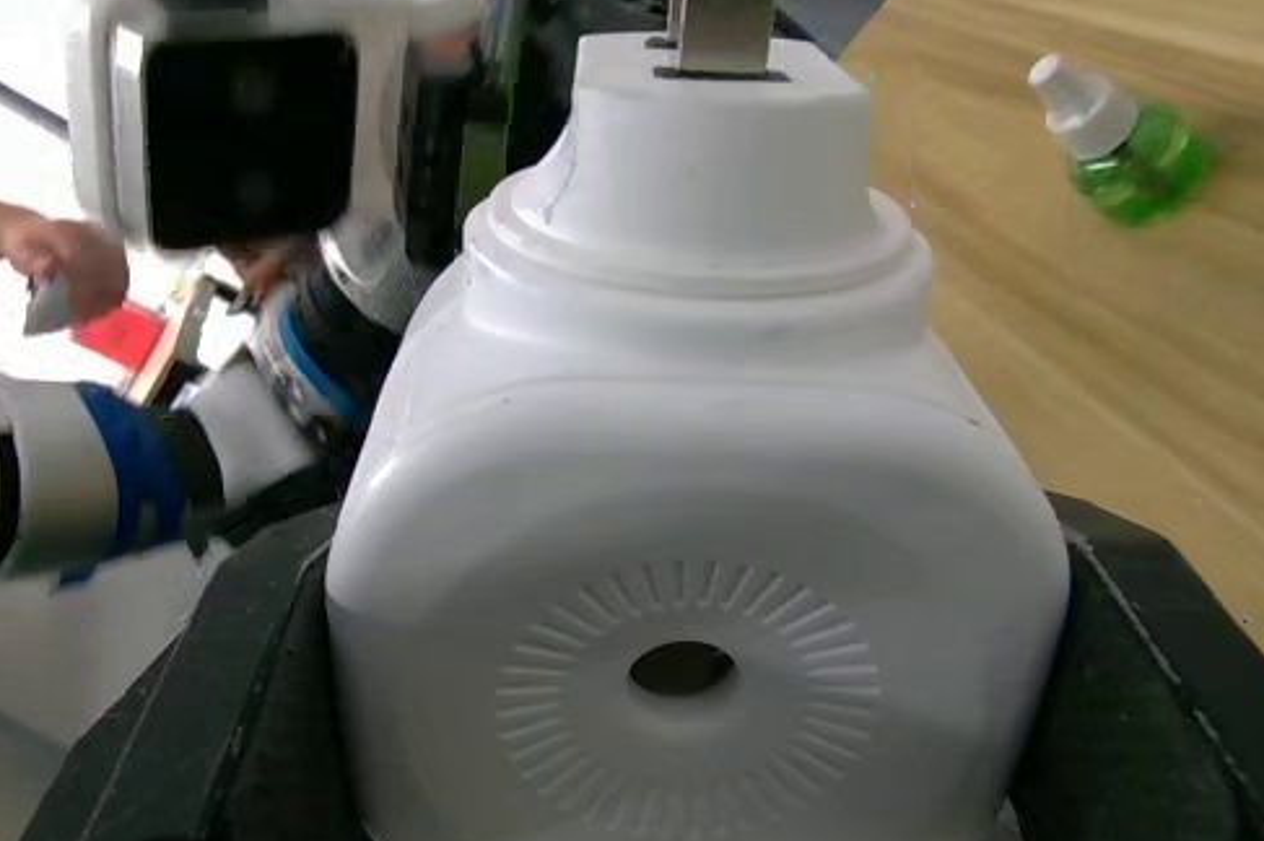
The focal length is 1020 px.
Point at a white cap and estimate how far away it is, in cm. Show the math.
Position in the image: (1088, 110)
Edges: (1033, 70), (1122, 142)
Span in the image = sqrt((1122 - 1033)^2 + (142 - 70)^2) = 114 px
True span: about 4.6 cm
Depth = focal length * true span / span in the image = 1020 * 4.6 / 114 = 41.2 cm
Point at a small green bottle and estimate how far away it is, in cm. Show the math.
Position in the image: (1140, 162)
Edges: (1038, 62), (1179, 203)
Span in the image = sqrt((1179 - 1038)^2 + (203 - 62)^2) = 199 px
True span: about 8.0 cm
Depth = focal length * true span / span in the image = 1020 * 8.0 / 199 = 41.0 cm
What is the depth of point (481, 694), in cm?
7.7
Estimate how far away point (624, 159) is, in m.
0.071
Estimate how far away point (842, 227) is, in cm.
7.3
